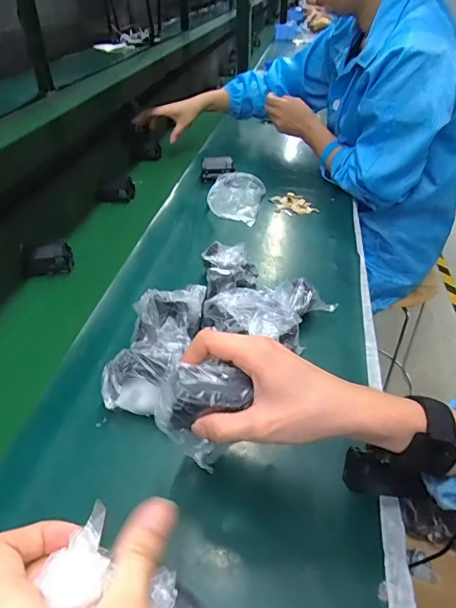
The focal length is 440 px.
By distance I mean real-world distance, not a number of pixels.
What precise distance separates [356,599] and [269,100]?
904 millimetres

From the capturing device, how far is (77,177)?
5.022 ft

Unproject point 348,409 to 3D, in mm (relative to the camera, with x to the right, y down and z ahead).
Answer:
(87, 76, 314)

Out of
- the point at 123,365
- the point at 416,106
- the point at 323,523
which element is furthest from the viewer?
the point at 416,106

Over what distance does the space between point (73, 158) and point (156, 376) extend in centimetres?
127.6

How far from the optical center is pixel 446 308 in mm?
1666

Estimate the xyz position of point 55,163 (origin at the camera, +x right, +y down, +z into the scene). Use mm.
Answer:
(-592, -481, 1495)

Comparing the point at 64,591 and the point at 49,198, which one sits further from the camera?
the point at 49,198

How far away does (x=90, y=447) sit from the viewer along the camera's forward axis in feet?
1.369

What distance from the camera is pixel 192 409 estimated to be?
0.332m

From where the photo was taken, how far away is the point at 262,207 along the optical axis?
815mm

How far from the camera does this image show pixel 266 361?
31.9 cm

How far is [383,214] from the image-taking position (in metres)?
0.922

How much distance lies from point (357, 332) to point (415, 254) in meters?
0.516

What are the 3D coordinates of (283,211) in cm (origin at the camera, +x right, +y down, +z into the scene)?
(10.3, -17.4, 81.4)

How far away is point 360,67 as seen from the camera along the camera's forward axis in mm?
818

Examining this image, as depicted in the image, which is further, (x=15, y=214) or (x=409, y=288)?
(x=15, y=214)

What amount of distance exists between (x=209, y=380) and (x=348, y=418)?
105mm

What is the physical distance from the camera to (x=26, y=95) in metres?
1.465

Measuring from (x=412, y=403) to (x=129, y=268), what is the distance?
42.2cm

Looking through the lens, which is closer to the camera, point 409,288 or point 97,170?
point 409,288

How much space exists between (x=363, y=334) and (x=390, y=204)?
0.413 metres

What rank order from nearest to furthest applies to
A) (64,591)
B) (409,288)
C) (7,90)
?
(64,591), (409,288), (7,90)
